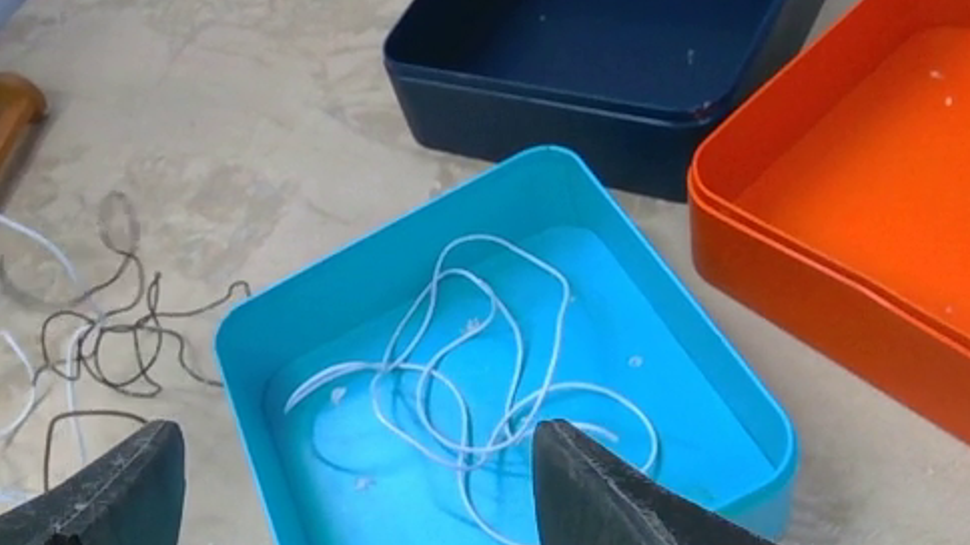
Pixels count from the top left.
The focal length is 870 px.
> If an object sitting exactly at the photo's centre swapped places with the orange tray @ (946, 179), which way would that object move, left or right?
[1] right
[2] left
[1]
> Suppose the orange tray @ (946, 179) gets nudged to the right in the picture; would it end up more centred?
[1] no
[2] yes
[1]
